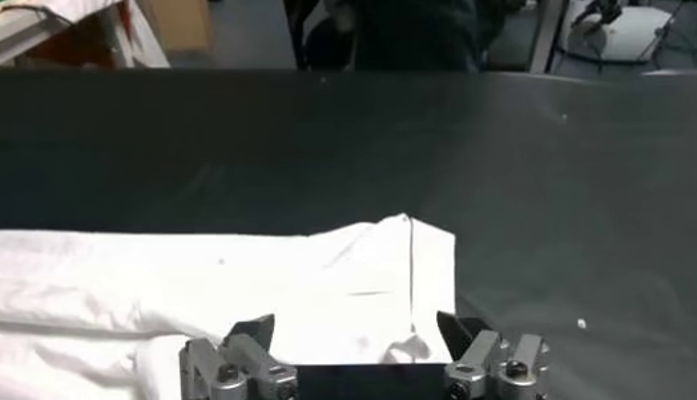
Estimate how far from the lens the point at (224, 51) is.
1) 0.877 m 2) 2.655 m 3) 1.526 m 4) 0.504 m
2
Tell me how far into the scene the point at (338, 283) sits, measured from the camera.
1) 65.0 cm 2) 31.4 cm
2
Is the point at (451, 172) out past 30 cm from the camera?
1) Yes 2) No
1
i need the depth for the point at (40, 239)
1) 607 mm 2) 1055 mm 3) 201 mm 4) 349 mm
4
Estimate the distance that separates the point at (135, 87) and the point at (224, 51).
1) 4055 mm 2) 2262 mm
2
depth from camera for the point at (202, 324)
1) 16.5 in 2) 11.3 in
2
